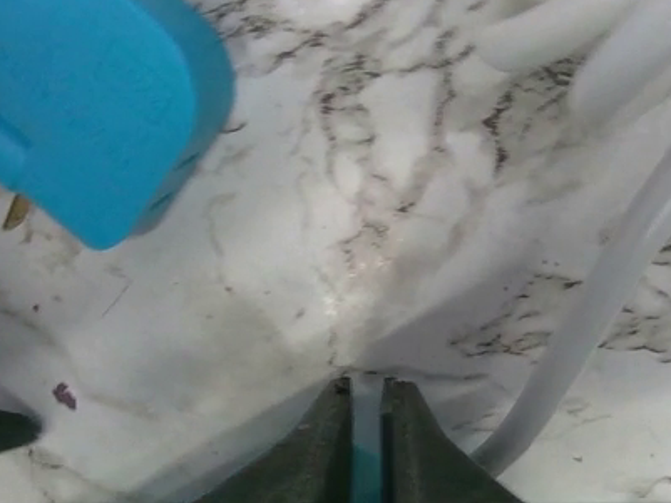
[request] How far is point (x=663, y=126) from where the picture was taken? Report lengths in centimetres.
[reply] 11.4
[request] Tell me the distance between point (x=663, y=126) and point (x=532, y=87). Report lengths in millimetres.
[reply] 24
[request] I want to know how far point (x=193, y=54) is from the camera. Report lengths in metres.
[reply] 0.125
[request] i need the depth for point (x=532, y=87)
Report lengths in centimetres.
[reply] 11.9
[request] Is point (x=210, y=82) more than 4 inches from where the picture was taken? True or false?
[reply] true
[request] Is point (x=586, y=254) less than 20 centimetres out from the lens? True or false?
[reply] true
